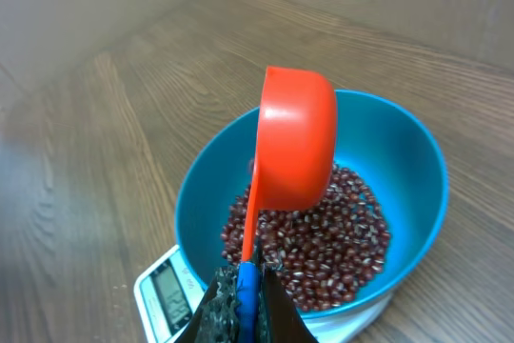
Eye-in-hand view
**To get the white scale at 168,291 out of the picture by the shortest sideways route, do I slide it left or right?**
left

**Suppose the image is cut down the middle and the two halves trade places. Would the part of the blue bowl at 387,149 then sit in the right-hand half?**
no

